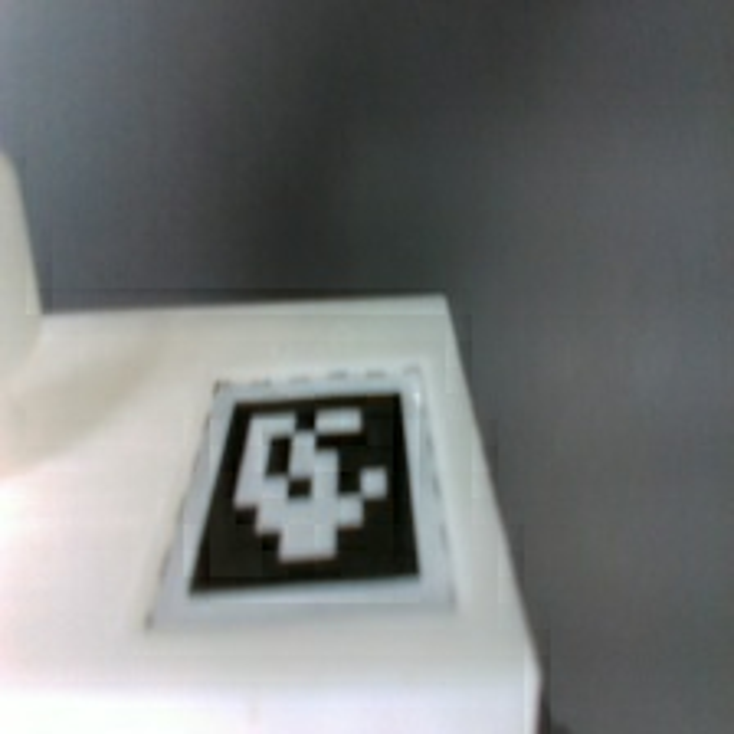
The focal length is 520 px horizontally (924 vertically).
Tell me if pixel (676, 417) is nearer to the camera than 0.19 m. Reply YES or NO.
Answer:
YES.
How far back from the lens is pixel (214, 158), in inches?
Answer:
It's 5 in away.
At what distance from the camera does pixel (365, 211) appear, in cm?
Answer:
Roughly 13 cm from the viewpoint.
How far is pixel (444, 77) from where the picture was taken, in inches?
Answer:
Maybe 5 in.
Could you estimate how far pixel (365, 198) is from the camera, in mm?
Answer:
It's roughly 127 mm from the lens.
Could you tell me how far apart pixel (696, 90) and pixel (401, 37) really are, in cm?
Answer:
Somewhere around 7 cm.
